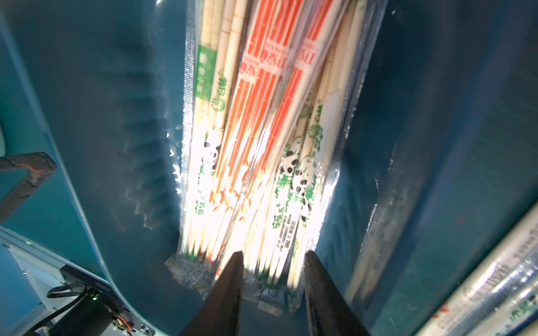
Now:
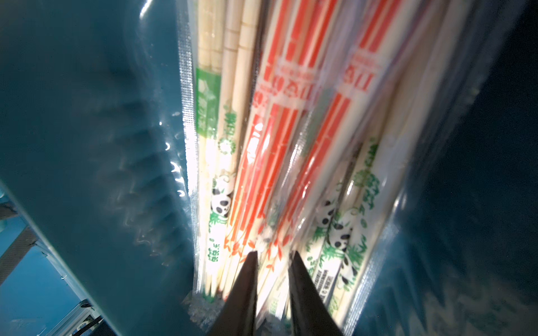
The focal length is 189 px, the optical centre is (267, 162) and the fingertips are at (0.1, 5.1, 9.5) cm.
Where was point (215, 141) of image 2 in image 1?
[209, 101]
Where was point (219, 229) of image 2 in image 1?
[206, 181]
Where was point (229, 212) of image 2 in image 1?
[216, 164]
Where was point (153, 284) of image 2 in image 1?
[139, 240]
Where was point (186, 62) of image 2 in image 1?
[190, 41]
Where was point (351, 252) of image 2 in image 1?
[307, 192]
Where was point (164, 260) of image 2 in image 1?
[148, 221]
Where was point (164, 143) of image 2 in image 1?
[162, 111]
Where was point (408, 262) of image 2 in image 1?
[346, 199]
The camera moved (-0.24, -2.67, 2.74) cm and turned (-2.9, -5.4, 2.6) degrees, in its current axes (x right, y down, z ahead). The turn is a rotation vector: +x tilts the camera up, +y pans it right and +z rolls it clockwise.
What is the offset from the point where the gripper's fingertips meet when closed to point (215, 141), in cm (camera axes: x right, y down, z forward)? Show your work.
In image 1: (209, 101)
Lens distortion: small, but non-square pixels can throw off triangulation
Depth ~ 7.9 cm
Right of the camera = (x - centre x) * depth / focal length = (215 - 267) * 7.9 / 189 = -2.2 cm
Down from the camera = (y - centre y) * depth / focal length = (141 - 162) * 7.9 / 189 = -0.9 cm
From the fingertips = (right, down, depth) - fingertips = (-2.2, -0.9, 7.9) - (0.1, 5.1, 9.5) = (-2.3, -6.0, -1.6) cm
Would the fingertips close on that exact spot? no
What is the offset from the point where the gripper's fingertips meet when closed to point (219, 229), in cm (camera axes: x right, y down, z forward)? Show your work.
In image 1: (206, 181)
Lens distortion: small
Without the rotation = (206, 181) rotated by (2.9, 5.4, -2.6) degrees = (226, 173)
Disparity in y = 173 - 229 = -56 px
Pixels from centre = 173 - 162 = 11 px
Depth = (focal length * move down - pixels from centre * move ahead) / disparity = (189 * (-2.67) - 11 * 2.74) / (-56) = (-504.63 - 30.14) / (-56) = -534.77 / (-56) = 9.5 cm
Right of the camera ~ -2.5 cm
Down from the camera ~ 3.2 cm
From the fingertips = (right, down, depth) - fingertips = (-2.5, 3.2, 9.5) - (0.1, 5.1, 9.5) = (-2.6, -1.9, 0.0) cm
Would the fingertips close on that exact spot? maybe
